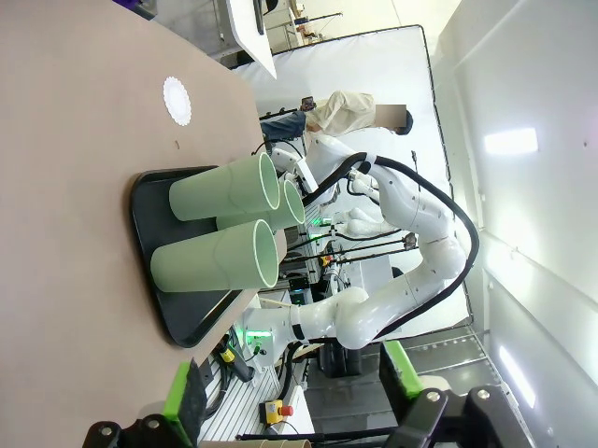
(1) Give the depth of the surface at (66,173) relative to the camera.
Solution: 0.30 meters.
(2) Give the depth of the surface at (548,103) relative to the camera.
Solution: 2.02 meters.
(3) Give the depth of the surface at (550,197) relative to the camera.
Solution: 2.24 meters.
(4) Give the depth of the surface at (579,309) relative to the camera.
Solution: 1.94 meters.
